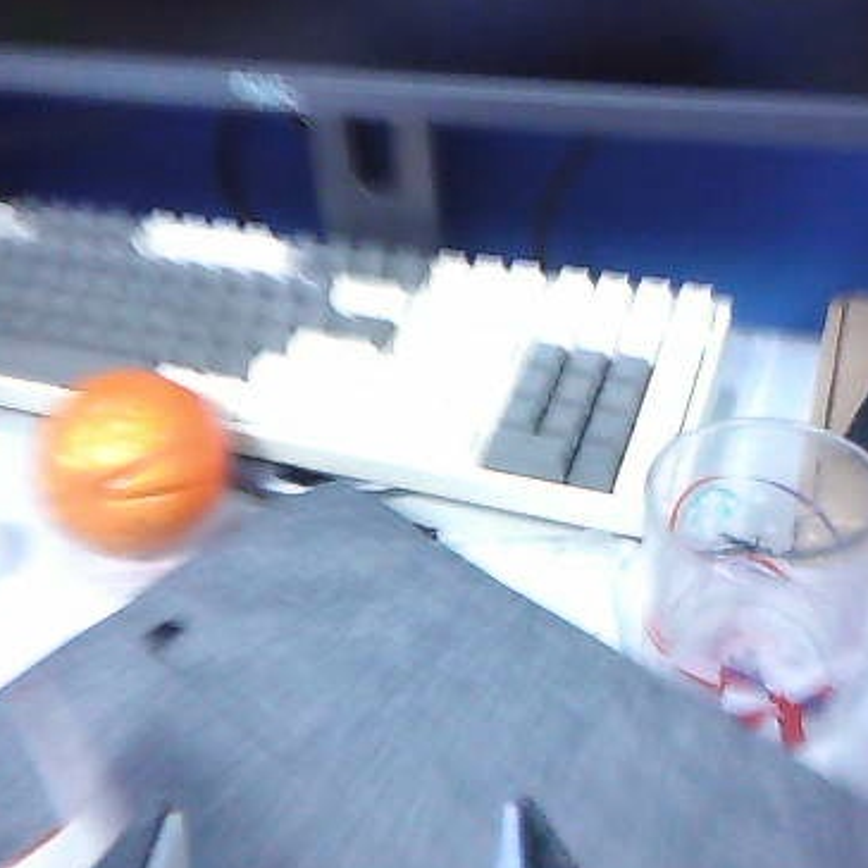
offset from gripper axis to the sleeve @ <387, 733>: 1.3 cm left; 18.3 cm down.
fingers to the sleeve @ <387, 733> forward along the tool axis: 16.9 cm.
